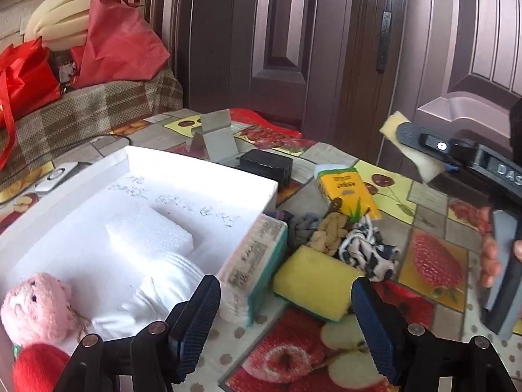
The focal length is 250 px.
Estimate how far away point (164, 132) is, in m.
0.448
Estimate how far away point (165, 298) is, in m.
0.147
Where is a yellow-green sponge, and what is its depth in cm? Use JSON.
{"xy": [316, 284], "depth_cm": 17.3}
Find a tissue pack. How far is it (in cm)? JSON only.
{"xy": [253, 264], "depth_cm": 16.4}
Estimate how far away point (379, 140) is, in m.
0.488
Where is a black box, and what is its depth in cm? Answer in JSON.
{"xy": [266, 164], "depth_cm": 30.1}
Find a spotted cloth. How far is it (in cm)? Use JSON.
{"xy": [368, 248], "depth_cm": 19.6}
